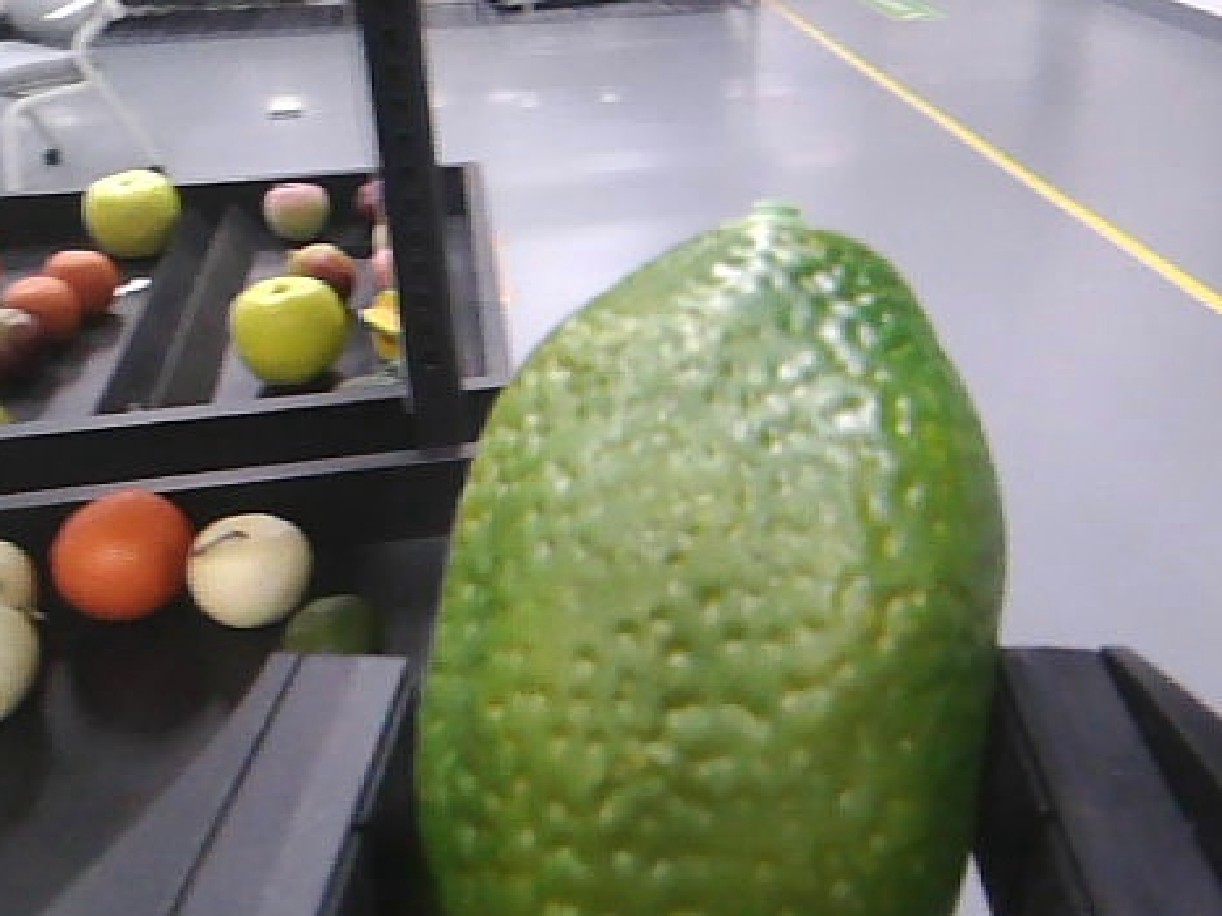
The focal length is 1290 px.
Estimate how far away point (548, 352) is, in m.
0.136
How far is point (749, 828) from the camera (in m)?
0.096
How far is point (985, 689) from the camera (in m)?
0.106
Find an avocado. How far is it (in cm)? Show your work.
Pixel: (713, 600)
Opposite edges: (437, 618), (992, 668)
Size in the image = sqrt((992 - 437)**2 + (668 - 618)**2) = 557 px
Actual size ~ 4.7 cm
Distance from the camera = focal length * actual size / size in the image = 1290 * 4.7 / 557 = 10.9 cm
